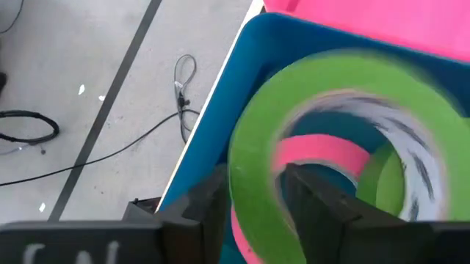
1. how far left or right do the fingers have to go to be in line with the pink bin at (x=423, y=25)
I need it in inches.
5.4 in right.
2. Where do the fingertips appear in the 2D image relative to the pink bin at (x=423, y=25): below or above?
Below.
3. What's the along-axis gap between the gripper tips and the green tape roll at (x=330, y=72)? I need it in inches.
0.4 in.
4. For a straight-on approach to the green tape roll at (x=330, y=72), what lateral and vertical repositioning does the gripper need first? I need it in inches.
1.2 in right and 1.8 in up.
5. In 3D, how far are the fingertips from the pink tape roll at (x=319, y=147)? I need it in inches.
2.8 in.
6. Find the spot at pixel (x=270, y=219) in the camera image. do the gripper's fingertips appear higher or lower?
Higher.
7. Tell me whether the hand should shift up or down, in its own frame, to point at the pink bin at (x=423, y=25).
Up.
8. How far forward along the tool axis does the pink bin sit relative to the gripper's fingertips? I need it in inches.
4.4 in.
